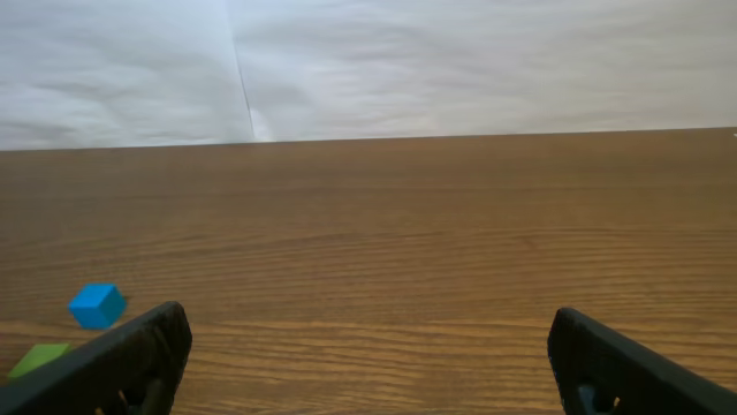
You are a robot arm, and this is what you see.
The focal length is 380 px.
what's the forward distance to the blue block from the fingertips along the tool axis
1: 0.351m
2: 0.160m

2: 0.160m

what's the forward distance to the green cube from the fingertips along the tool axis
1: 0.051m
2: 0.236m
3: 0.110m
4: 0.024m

3: 0.110m

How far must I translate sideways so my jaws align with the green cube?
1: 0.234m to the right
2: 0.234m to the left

2: 0.234m to the left

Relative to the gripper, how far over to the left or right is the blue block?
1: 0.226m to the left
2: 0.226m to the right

1: 0.226m to the left

